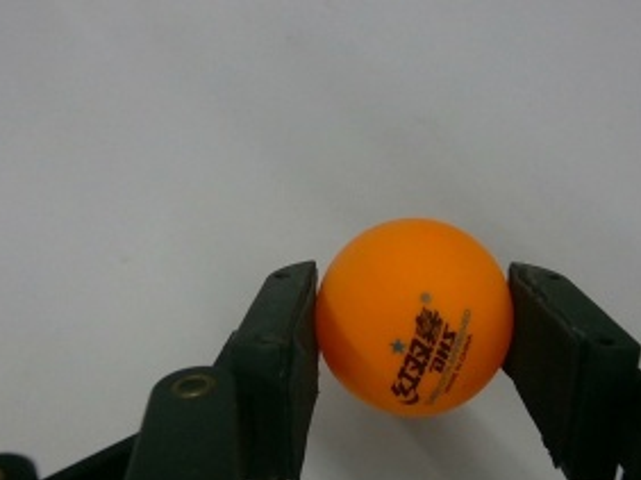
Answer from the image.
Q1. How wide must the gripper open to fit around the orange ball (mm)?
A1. 34 mm

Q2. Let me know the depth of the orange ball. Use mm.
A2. 73 mm

